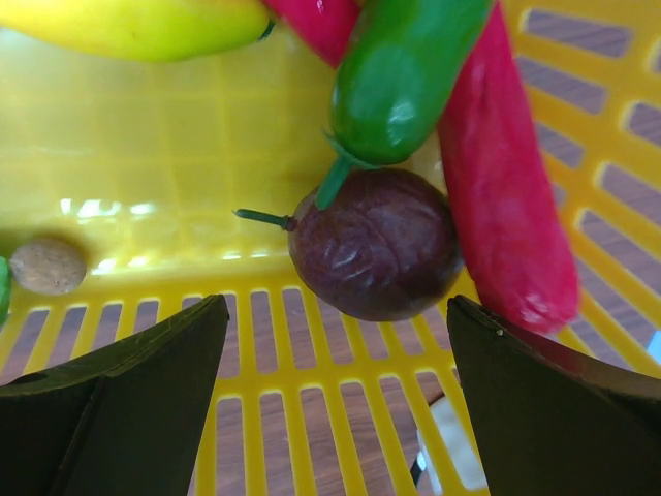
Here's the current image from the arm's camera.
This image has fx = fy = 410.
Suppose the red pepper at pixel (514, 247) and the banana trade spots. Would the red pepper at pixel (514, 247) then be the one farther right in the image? no
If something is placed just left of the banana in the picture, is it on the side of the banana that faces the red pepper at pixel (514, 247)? no
